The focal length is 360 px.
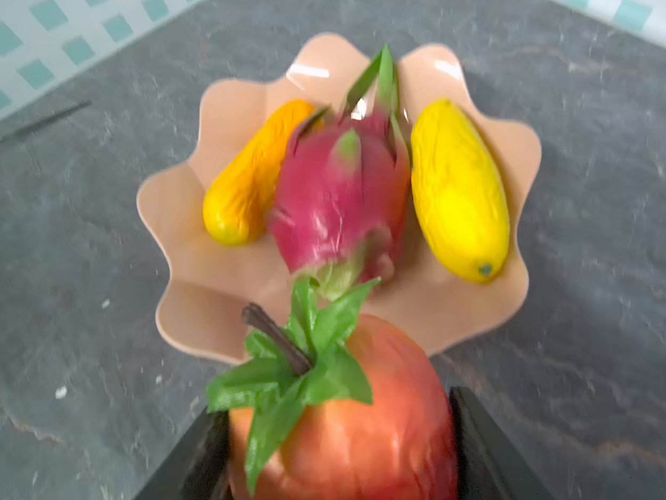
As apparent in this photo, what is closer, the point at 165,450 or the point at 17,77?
the point at 165,450

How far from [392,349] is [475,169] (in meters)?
0.14

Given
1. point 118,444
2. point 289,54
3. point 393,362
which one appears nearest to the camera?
point 393,362

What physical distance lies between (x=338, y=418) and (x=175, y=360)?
0.22m

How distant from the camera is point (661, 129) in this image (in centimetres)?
26.9

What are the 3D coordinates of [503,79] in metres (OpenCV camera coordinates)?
(0.160, -0.150, 0.317)

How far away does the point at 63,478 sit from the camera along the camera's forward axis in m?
0.25

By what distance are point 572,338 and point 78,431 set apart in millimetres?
324

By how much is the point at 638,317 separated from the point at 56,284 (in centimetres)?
42.8

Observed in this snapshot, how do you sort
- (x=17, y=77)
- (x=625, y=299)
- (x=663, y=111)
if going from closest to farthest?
(x=625, y=299)
(x=663, y=111)
(x=17, y=77)

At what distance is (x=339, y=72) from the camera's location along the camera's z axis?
11.01 inches

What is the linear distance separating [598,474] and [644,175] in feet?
0.65

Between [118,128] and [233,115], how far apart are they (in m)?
0.18

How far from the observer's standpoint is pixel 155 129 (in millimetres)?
368

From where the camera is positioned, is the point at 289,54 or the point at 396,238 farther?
the point at 289,54

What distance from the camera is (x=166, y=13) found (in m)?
0.52

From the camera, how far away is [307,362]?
0.08 metres

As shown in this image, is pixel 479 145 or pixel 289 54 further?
pixel 289 54

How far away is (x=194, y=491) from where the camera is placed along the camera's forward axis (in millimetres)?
68

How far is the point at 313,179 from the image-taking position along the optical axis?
199mm

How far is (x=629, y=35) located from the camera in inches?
12.25

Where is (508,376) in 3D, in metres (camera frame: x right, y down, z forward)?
(0.107, 0.071, 0.223)

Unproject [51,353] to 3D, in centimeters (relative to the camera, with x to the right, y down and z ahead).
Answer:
(-20.9, 7.0, 28.3)
